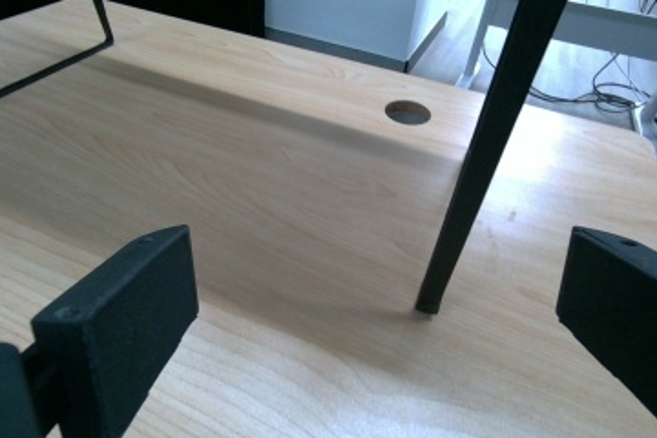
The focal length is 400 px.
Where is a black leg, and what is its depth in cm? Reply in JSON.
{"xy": [528, 20], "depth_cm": 13.2}
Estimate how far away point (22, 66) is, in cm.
44.4
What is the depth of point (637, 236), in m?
0.32
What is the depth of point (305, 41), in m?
1.86
